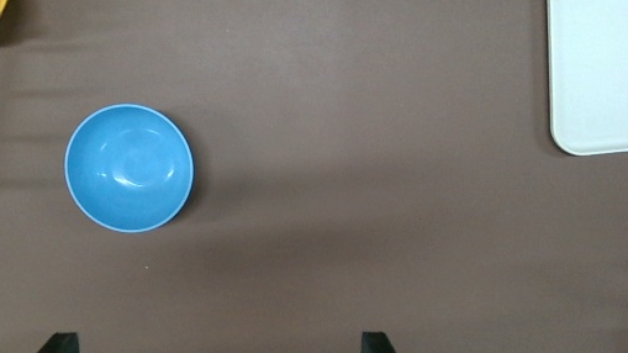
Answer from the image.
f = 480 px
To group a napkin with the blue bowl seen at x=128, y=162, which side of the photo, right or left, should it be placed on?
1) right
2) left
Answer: 2) left
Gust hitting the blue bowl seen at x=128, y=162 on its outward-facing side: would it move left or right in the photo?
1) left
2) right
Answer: 2) right
